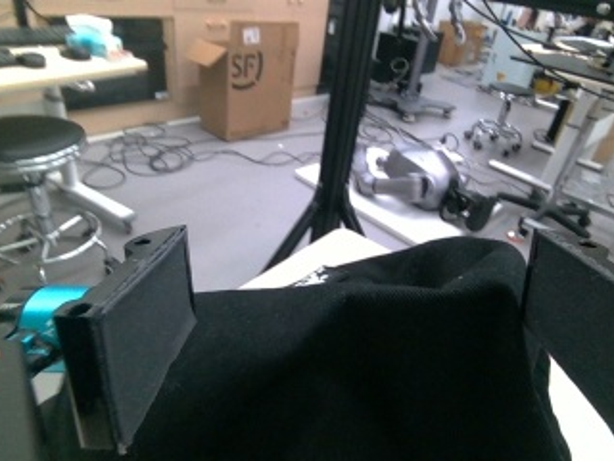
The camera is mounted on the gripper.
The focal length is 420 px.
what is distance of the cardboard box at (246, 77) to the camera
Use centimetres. About 232.2 cm.
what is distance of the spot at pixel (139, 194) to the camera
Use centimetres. About 185.0 cm.
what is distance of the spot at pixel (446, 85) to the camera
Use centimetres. About 432.1 cm.
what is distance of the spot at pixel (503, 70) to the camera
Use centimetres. About 327.2 cm.
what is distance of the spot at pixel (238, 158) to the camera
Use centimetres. About 228.1 cm.
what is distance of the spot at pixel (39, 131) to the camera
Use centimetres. About 119.1 cm.
